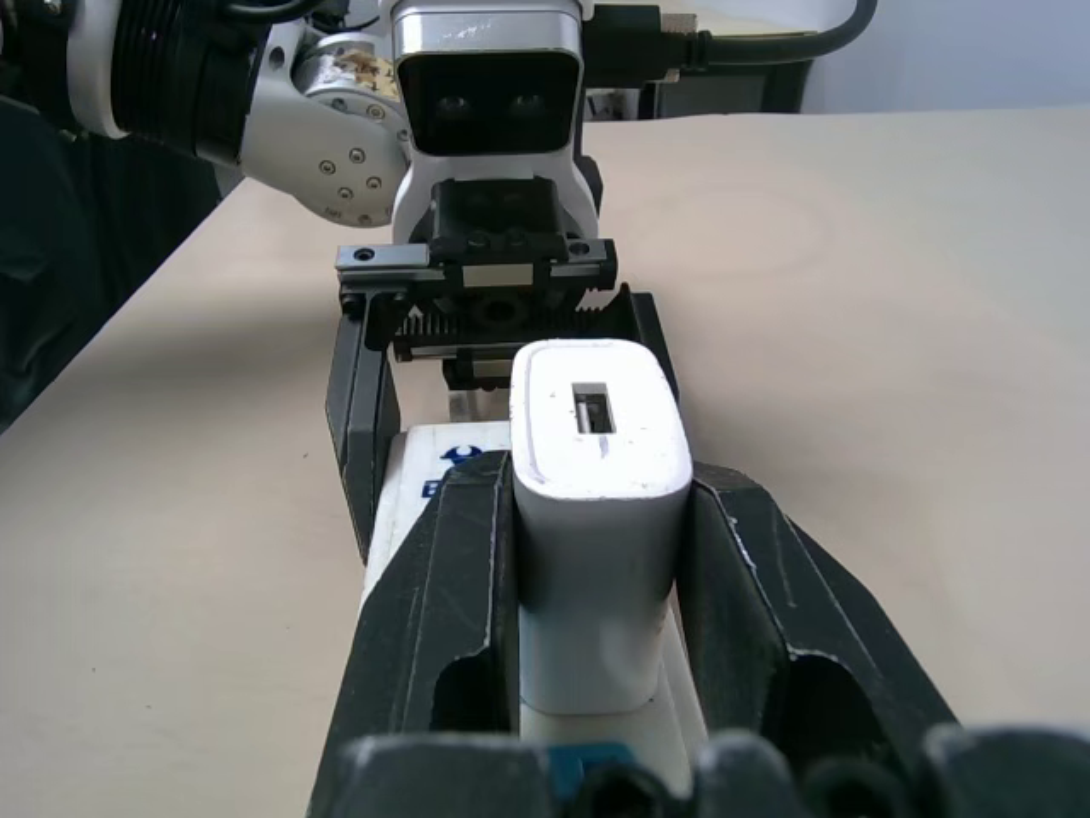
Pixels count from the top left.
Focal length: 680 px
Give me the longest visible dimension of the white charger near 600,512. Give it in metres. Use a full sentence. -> The estimate for the length of the white charger near 600,512 is 0.057 metres.
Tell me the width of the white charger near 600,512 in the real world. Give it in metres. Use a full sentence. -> To fit around the white charger near 600,512, the fingers should spread 0.019 metres.
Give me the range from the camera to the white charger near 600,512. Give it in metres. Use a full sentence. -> The scene depth at the white charger near 600,512 is 0.080 metres.
